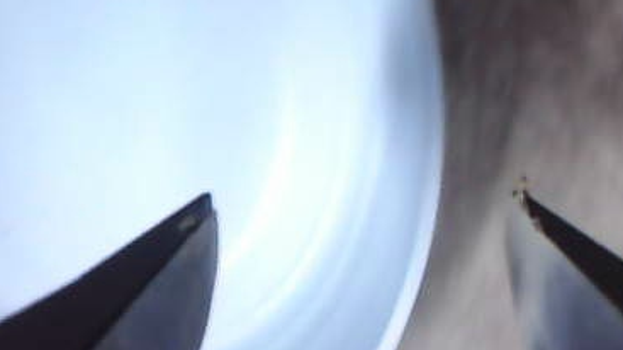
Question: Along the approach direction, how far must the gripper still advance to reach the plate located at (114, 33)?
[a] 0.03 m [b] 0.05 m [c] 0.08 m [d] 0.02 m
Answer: [c] 0.08 m

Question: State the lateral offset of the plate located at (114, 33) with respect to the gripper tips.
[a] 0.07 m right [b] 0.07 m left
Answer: [b] 0.07 m left

